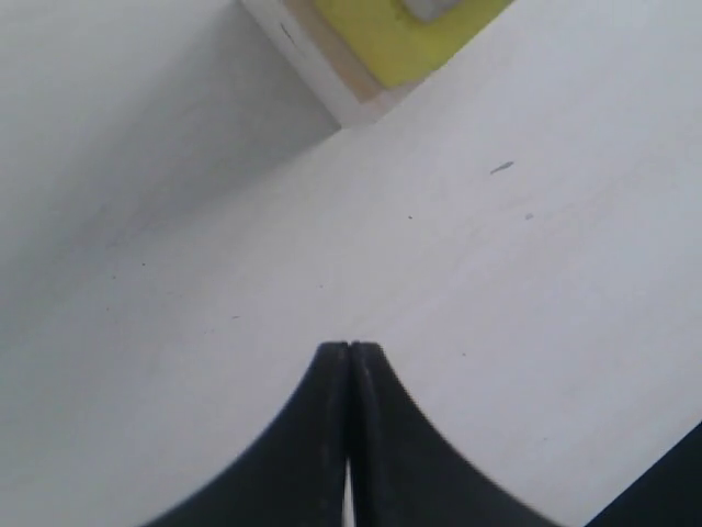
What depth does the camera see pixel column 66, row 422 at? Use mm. It's 279 millimetres away.
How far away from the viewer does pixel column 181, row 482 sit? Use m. Around 0.294 metres.
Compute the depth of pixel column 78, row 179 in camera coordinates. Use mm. Its depth is about 261 millimetres.
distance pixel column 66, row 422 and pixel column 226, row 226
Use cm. approx 12.9 centimetres
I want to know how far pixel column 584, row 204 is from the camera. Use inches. Around 12.1 inches.
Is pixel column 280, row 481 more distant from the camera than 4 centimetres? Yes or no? yes
